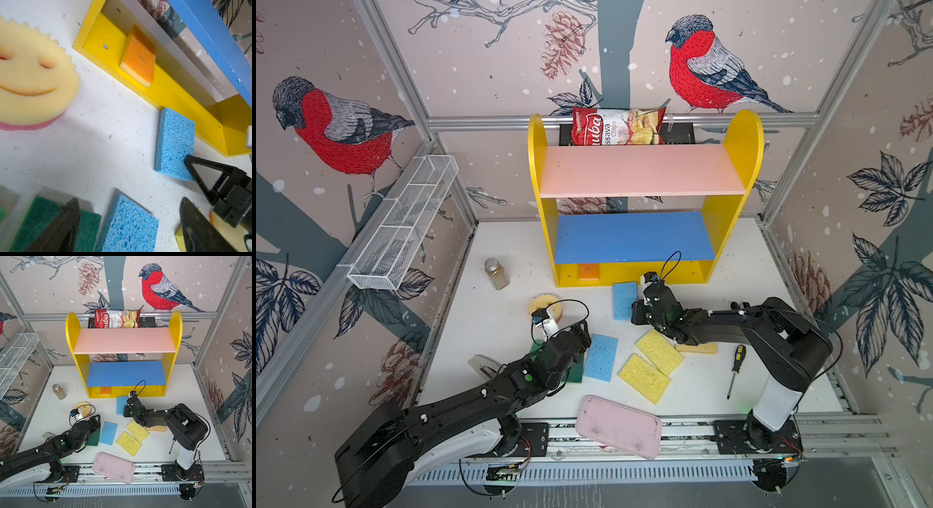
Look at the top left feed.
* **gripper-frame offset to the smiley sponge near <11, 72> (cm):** left 10, then up 7, then forward 7
